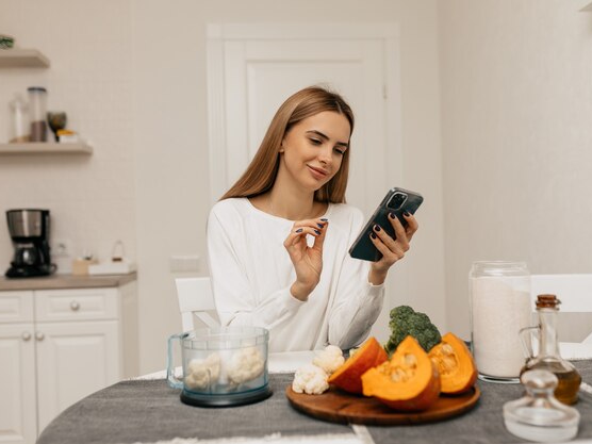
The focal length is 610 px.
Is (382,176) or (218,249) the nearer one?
(218,249)

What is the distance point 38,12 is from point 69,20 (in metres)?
0.17

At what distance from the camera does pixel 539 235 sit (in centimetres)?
215

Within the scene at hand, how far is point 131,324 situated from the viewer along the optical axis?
324 cm

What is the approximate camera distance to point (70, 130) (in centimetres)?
343

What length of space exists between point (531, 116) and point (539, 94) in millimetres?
98

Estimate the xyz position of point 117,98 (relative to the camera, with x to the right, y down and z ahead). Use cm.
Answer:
(-100, -70, 347)

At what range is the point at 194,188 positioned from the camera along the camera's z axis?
3430 millimetres

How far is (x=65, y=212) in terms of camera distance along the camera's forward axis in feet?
11.4

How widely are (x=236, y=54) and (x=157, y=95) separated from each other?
502 millimetres

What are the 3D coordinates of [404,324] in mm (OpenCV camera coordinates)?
(168, 159, 949)

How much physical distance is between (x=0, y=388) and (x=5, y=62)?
1720 mm

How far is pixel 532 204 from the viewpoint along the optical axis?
7.19 ft

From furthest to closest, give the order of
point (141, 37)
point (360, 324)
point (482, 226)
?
point (141, 37) > point (482, 226) > point (360, 324)

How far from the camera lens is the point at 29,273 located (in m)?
3.16

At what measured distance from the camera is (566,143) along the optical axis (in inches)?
75.5

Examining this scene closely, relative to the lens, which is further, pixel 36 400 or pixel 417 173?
pixel 417 173

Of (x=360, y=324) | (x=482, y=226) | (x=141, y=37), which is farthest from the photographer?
(x=141, y=37)

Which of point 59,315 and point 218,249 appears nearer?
point 218,249

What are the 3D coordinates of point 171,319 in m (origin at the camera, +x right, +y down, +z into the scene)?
(-0.69, 0.55, 3.43)

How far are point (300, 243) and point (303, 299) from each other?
14 centimetres

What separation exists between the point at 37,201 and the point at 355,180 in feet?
5.85

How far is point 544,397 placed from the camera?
712mm
